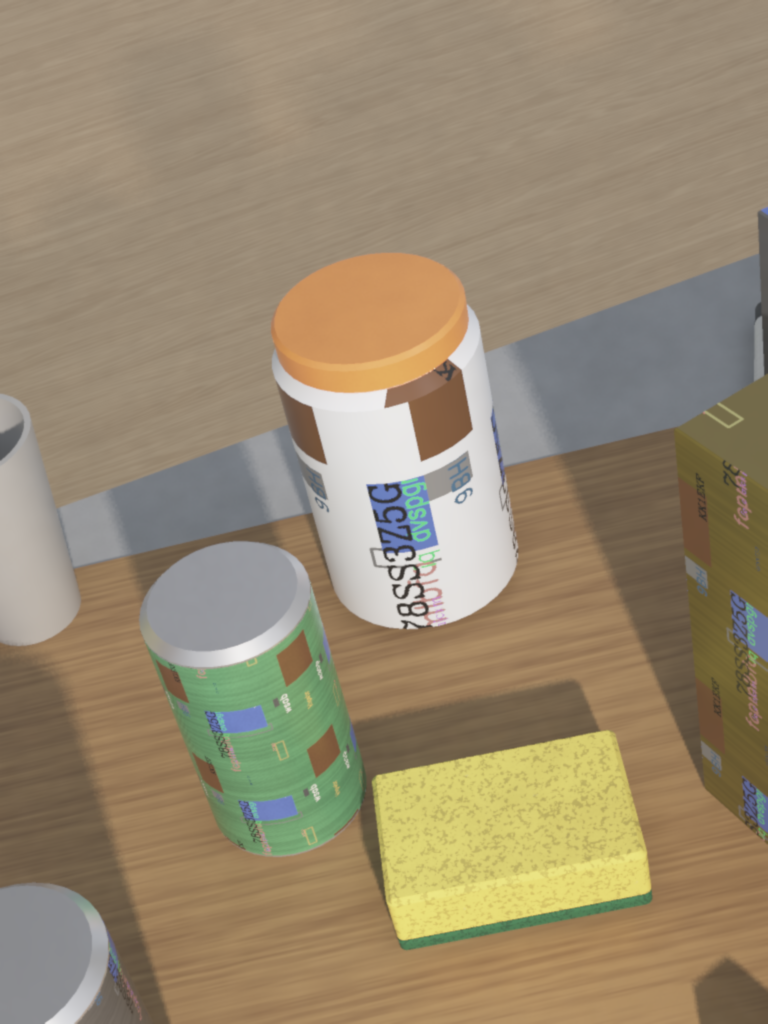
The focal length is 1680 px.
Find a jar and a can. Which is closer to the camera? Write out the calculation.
Jar: at (396, 438), depth ~ 69.0 cm
Can: at (256, 696), depth ~ 62.2 cm
Depths: 62.2 < 69.0
Answer: can
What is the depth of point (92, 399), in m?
2.320
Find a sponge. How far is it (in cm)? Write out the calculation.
Position in the image: (509, 840)
Edges: (382, 864), (636, 815)
Size in pixels = sqrt((636 - 382)**2 + (864 - 815)**2) = 259 px
Actual size ~ 9.8 cm
Distance = focal length * actual size / size in pixels = 1680 * 9.8 / 259 = 63.6 cm
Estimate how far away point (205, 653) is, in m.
0.610
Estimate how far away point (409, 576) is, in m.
0.741
